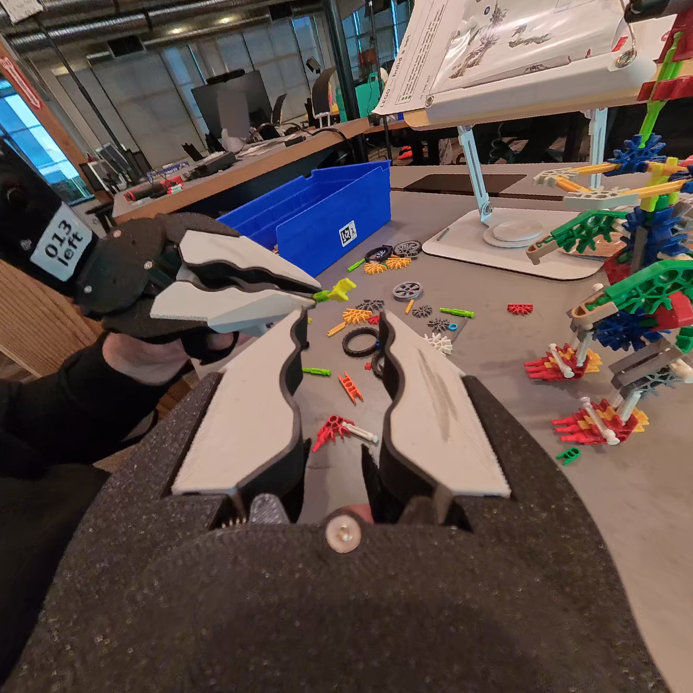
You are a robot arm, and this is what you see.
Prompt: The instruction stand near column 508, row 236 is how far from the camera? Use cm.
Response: It's roughly 40.2 cm from the lens.

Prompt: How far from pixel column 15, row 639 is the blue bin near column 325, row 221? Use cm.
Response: About 48.7 cm, straight-line.

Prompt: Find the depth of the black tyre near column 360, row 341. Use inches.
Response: The black tyre near column 360, row 341 sits about 13.3 in away.

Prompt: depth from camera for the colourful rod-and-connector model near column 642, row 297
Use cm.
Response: Roughly 12.9 cm.

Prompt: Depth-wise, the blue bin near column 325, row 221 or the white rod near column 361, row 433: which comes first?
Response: The white rod is closer.

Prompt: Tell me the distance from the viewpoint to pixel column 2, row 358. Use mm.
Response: Its depth is about 2482 mm.

